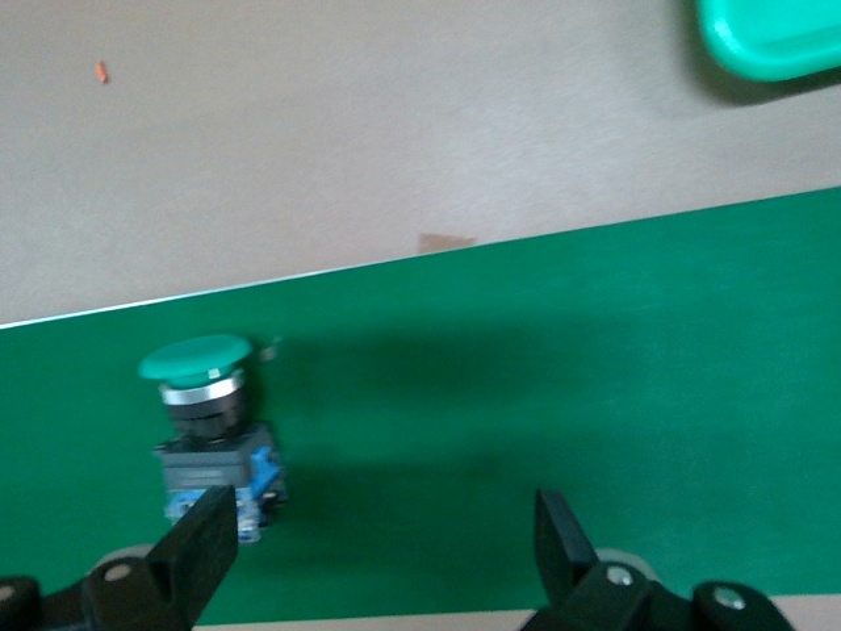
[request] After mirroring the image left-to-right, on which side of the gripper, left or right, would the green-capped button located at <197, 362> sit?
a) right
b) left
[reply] a
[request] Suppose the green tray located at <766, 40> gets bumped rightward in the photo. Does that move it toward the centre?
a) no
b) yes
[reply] a
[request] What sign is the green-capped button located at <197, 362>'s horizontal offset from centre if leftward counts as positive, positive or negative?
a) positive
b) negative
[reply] a
